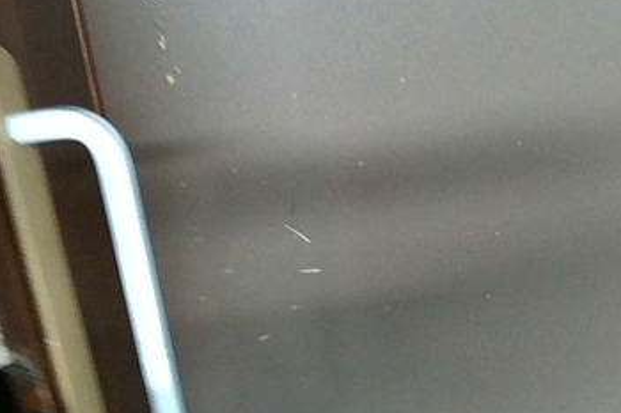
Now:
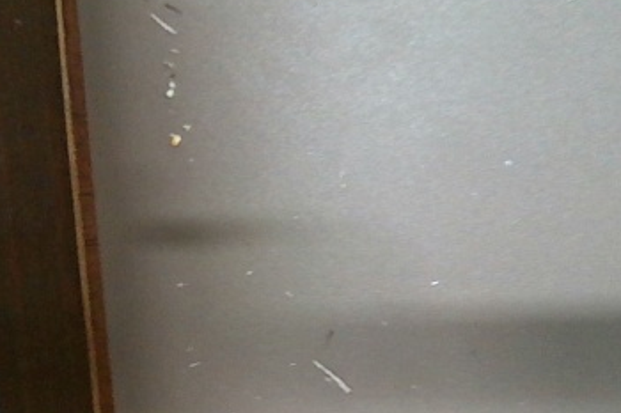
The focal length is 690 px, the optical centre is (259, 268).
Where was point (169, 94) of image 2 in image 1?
[161, 46]
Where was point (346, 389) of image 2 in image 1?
[308, 240]
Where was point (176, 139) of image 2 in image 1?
[170, 79]
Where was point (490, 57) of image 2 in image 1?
[387, 9]
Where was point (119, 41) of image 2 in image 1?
[117, 7]
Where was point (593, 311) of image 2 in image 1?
[458, 170]
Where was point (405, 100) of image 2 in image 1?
[333, 41]
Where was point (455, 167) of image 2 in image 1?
[368, 85]
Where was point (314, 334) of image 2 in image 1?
[283, 206]
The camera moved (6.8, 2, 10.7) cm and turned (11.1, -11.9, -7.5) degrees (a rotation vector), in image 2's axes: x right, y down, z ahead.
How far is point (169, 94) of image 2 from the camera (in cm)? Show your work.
Same point in image 1: (161, 46)
Lens distortion: small
Corrected for the turn = (161, 46) rotated by (-11.1, 11.9, 7.5) degrees = (326, 186)
Parallax in x = 326 - 169 = 157 px
Pixels from centre = 326 - 259 = 67 px
Depth = (focal length × move right - pixels from centre × move ahead) / parallax = (690 × 6.8 - 67 × 10.7) / 157 = (4692 - 716.9) / 157 = 3975.1 / 157 = 25.3 cm
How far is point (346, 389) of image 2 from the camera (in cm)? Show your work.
Same point in image 1: (308, 240)
Lens distortion: small
Corrected for the turn = (308, 240) rotated by (-11.1, 11.9, 7.5) degrees = (452, 393)
Parallax in x = 452 - 346 = 106 px
Pixels from centre = 452 - 259 = 193 px
Depth = (focal length × move right - pixels from centre × move ahead) / parallax = (690 × 6.8 - 193 × 10.7) / 106 = (4692 - 2065.1) / 106 = 2626.9 / 106 = 24.8 cm
